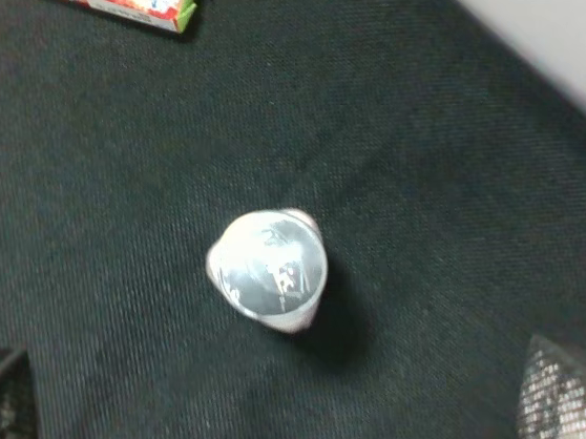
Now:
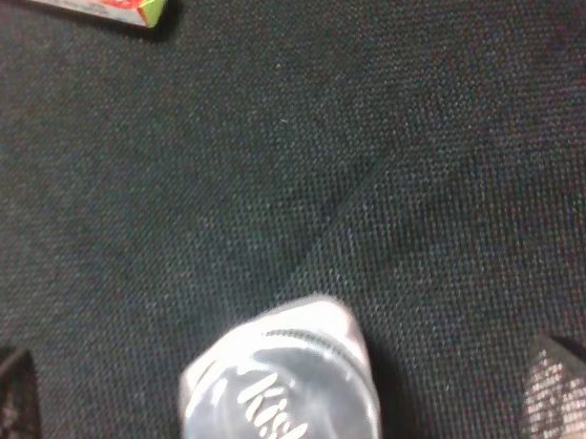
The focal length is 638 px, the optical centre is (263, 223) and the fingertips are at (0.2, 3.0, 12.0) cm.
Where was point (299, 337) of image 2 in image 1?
[288, 216]
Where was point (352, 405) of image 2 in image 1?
[311, 248]
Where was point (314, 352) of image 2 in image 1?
[293, 222]
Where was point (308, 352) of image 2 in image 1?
[289, 221]
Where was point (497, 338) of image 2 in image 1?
[410, 256]
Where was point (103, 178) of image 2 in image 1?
[143, 137]
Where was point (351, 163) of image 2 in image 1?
[317, 134]
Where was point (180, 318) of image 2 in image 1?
[196, 235]
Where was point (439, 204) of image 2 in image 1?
[375, 164]
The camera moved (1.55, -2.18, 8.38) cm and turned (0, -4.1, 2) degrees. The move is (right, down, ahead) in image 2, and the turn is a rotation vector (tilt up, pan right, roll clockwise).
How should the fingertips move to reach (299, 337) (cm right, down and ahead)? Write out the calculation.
Match in image 1: (288, 216)
Lens distortion: small
Corrected for the turn = (288, 216) rotated by (0, 4.1, -2) degrees = (334, 214)
Shift in y = 214 - 337 = -123 px
Pixels from centre = 214 - 223 = -9 px
Depth = (focal length · move down - pixels from centre · move ahead) / shift = (638 · (-2.18) - (-9) · 8.38) / (-123) = (-1390.84 - (-75.42)) / (-123) = -1315.42 / (-123) = 10.7 cm
Right of the camera = (x - centre x) · depth / focal length = (299 - 263) · 10.7 / 638 = 0.6 cm
Down from the camera = (y - centre y) · depth / focal length = (337 - 223) · 10.7 / 638 = 1.9 cm
Offset = (right, down, depth) - fingertips = (0.6, 1.9, 10.7) - (0.2, 3.0, 12.0) = (0.4, -1.1, -1.3) cm
Would the fingertips close on that exact spot? maybe
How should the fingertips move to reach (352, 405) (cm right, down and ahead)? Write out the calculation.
Match in image 1: (311, 248)
Lens distortion: small
Corrected for the turn = (311, 248) rotated by (0, 4.1, -2) degrees = (358, 246)
Shift in y = 246 - 405 = -159 px
Pixels from centre = 246 - 223 = 23 px
Depth = (focal length · move down - pixels from centre · move ahead) / shift = (638 · (-2.18) - 23 · 8.38) / (-159) = (-1390.84 - 192.74) / (-159) = -1583.58 / (-159) = 10.0 cm
Right of the camera = (x - centre x) · depth / focal length = (352 - 263) · 10.0 / 638 = 1.4 cm
Down from the camera = (y - centre y) · depth / focal length = (405 - 223) · 10.0 / 638 = 2.9 cm
Offset = (right, down, depth) - fingertips = (1.4, 2.9, 10.0) - (0.2, 3.0, 12.0) = (1.2, -0.1, -2.0) cm
Would the fingertips close on that exact spot? yes
